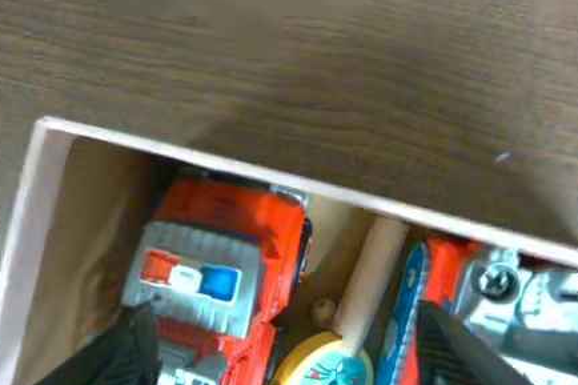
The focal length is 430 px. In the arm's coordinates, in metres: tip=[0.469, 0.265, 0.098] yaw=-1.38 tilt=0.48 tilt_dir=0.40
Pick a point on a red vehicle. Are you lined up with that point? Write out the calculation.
Red vehicle: at (215, 269)
Spot straight below the gripper: (293, 272)
Offset right in the image ~ -0.022 m
Offset up in the image ~ 0.006 m
Image right, in the arm's axes = (cos(yaw), sin(yaw)) = (cos(-1.38), sin(-1.38)) = (0.190, -0.982)
Image up, in the arm's axes = (-sin(yaw), cos(yaw)) = (0.982, 0.190)
Move = offset right * image right + offset up * image up = -0.022 * (0.190, -0.982) + 0.006 * (0.982, 0.190) = (0.002, 0.023) m
New position = tip + move = (0.469, 0.265) + (0.002, 0.023) = (0.471, 0.288) m
Length of the move = sqrt(0.002**2 + 0.023**2) = 0.023 m
Lined up (within 0.02 m)? 0.023 >= 0.02, so no
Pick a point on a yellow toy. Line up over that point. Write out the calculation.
Yellow toy: at (317, 377)
Spot straight below the gripper: (293, 272)
Offset right in the image ~ 0.009 m
Offset up in the image ~ -0.042 m
Image right, in the arm's axes = (cos(yaw), sin(yaw)) = (cos(-1.38), sin(-1.38)) = (0.190, -0.982)
Image up, in the arm's axes = (-sin(yaw), cos(yaw)) = (0.982, 0.190)
Move = offset right * image right + offset up * image up = 0.009 * (0.190, -0.982) + (-0.042) * (0.982, 0.190) = (-0.040, -0.017) m
New position = tip + move = (0.469, 0.265) + (-0.040, -0.017) = (0.429, 0.248) m
Length of the move = sqrt((-0.040)**2 + (-0.017)**2) = 0.043 m
Lined up already (within 0.02 m)? 0.043 >= 0.02, so no
